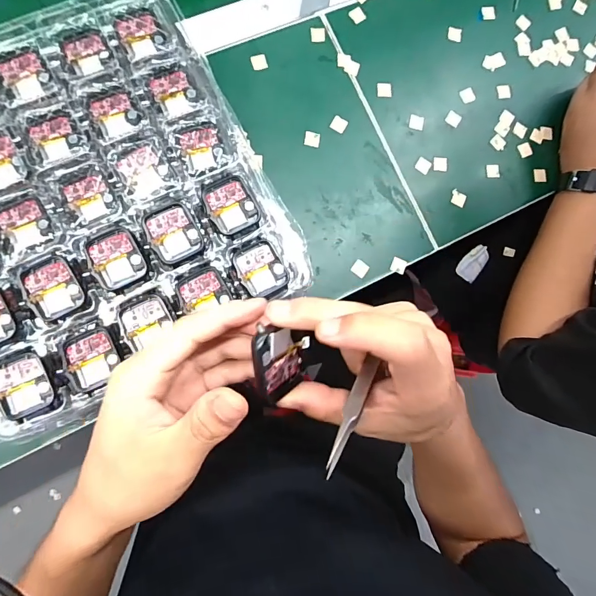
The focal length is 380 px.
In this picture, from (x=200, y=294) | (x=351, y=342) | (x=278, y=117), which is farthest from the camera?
(x=278, y=117)

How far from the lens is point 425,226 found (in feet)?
1.43

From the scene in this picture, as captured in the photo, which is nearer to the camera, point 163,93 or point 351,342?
point 351,342

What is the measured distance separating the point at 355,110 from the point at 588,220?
0.28m

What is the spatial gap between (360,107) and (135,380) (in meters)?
0.38

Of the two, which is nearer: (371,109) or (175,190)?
(175,190)

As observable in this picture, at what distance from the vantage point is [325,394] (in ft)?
0.72

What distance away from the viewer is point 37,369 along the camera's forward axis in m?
0.28

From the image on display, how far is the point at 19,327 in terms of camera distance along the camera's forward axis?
0.28 m

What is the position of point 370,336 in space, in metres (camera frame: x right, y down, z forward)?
(0.032, 0.017, 0.171)

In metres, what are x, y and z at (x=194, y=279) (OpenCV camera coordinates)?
(-0.083, -0.015, 0.305)

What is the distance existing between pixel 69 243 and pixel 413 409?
0.27 meters

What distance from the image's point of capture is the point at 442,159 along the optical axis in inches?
17.41

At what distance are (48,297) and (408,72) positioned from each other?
444 mm

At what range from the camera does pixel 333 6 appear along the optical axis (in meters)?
0.44

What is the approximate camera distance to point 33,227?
296 millimetres

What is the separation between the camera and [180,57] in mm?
316

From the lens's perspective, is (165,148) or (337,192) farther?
(337,192)

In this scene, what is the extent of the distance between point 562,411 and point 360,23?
472 millimetres

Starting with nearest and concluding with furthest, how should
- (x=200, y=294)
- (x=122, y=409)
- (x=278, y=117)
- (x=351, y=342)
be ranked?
(x=351, y=342)
(x=122, y=409)
(x=200, y=294)
(x=278, y=117)

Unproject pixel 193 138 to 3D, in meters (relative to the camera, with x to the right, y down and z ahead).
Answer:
(-0.087, -0.133, 0.317)

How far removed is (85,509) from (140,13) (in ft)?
1.22

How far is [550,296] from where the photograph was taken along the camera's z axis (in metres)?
0.42
